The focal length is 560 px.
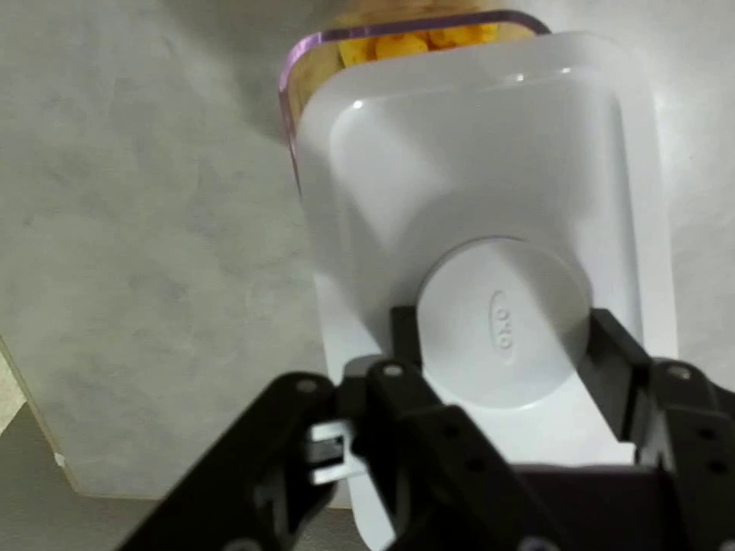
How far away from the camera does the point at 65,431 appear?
23.96 inches

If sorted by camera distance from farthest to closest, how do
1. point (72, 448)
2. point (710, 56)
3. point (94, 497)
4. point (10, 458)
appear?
point (10, 458) → point (94, 497) → point (72, 448) → point (710, 56)

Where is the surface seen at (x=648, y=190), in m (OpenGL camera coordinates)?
(0.084, 0.026, -0.164)

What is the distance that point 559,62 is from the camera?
0.158m

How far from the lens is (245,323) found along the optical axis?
49.4 cm

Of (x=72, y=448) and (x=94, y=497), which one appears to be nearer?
(x=72, y=448)

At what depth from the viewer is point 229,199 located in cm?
42.2

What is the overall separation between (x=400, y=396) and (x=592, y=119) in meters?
0.102

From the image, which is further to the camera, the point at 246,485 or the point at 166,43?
the point at 166,43

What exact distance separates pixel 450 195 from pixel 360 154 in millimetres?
30

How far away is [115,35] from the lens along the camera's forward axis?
362mm

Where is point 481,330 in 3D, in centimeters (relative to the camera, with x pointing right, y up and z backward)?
(3.4, -1.6, -16.4)

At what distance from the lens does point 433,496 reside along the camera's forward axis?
8.6 centimetres

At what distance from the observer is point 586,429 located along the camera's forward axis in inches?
6.96

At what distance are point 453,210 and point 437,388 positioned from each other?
0.178 feet

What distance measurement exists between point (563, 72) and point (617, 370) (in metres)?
0.085

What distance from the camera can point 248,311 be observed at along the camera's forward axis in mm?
486

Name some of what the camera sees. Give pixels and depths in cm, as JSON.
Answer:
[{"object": "lid", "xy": [478, 145], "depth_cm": 16.4}]
